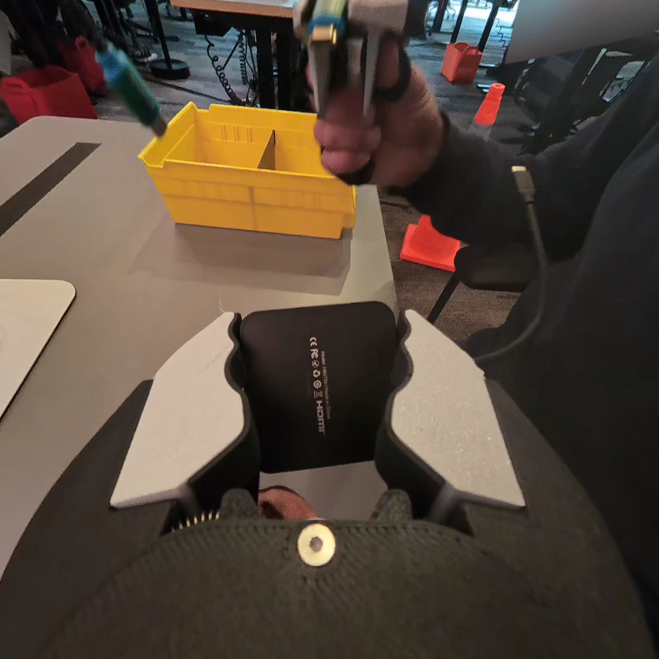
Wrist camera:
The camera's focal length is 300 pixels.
Work out which of the spot at 253,483 and the spot at 609,450 is closer to the camera.
the spot at 253,483
distance camera the spot at 58,385
Answer in cm.
29.3 cm
Is the spot at 236,342 or the spot at 135,448 the nearer one?
the spot at 135,448
Seen from the camera, which is farther off, the spot at 186,401 or the spot at 634,308?
the spot at 634,308
